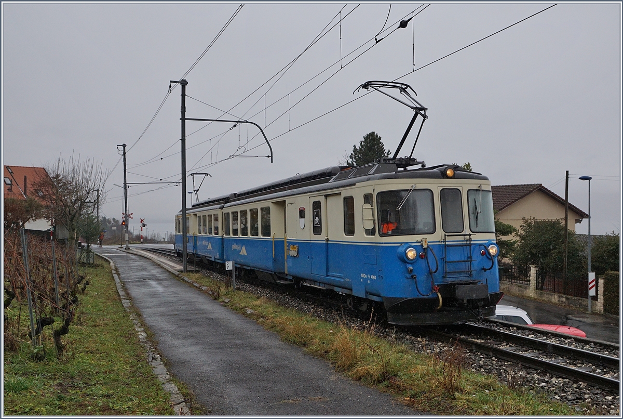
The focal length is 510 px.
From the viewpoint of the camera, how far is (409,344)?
8.55 metres

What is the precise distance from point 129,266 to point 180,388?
22191 mm

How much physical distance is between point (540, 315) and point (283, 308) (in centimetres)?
1329

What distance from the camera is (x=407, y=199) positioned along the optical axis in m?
8.98

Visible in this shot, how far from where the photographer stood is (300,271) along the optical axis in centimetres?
1273

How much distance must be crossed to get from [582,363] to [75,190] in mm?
20154

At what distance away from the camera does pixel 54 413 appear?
16.1 feet

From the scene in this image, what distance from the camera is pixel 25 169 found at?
44156mm

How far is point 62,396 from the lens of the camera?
5.31m

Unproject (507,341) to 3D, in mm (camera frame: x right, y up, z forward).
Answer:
(3314, -2225, 8656)

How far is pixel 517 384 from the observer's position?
5.99m

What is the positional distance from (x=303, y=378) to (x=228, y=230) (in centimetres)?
1338

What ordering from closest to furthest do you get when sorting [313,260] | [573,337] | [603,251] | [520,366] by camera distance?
[520,366], [573,337], [313,260], [603,251]

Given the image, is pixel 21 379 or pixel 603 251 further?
pixel 603 251

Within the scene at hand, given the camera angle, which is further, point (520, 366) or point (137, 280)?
point (137, 280)

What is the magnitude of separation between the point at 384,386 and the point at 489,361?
223cm

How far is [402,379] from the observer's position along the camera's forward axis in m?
6.05

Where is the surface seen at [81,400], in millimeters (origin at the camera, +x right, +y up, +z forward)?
(-2391, -1976, 5316)

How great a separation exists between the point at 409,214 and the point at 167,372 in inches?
185

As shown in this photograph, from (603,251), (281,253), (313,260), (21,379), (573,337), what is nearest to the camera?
(21,379)

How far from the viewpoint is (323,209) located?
37.1 ft

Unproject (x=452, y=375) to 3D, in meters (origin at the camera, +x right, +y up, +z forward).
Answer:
(1.59, -1.86, 5.76)

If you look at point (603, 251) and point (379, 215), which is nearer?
point (379, 215)
